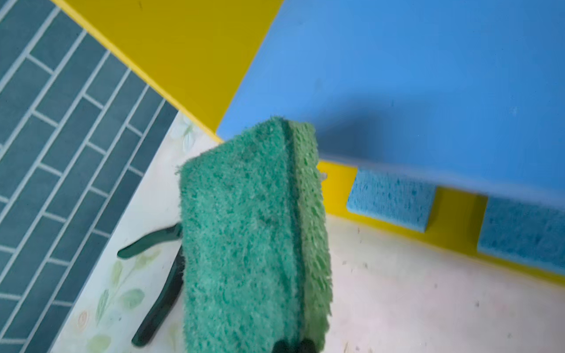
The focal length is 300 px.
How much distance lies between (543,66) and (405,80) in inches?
2.52

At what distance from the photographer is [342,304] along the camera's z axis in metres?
0.281

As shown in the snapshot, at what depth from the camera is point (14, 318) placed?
0.474 metres

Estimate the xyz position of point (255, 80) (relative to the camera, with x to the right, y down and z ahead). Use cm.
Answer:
(-2.2, -7.5, 25.4)

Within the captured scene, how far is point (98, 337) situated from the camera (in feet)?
1.393

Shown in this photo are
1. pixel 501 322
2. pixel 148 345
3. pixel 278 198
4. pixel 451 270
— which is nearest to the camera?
pixel 278 198

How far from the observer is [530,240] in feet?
0.688

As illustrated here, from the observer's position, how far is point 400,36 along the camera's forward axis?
0.196m

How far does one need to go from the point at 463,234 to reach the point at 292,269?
219 millimetres

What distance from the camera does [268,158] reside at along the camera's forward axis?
115 mm

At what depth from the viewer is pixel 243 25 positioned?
0.253 m

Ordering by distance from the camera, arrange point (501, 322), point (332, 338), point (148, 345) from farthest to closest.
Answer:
1. point (148, 345)
2. point (332, 338)
3. point (501, 322)

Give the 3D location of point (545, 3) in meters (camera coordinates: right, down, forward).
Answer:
(0.140, -0.086, 0.157)

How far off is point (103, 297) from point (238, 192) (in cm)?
45.2

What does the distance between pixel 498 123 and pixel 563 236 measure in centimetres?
12.5

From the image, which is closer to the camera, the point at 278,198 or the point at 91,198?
the point at 278,198

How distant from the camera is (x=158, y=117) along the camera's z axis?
61.2 centimetres

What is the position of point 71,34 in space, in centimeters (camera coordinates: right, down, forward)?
(-33.0, -20.7, 48.0)

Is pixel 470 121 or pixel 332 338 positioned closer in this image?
pixel 470 121

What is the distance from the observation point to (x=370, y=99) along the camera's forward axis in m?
0.187

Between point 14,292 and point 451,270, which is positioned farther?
point 14,292

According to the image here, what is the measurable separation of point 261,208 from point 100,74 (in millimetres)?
538

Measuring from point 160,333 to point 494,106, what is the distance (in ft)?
1.337
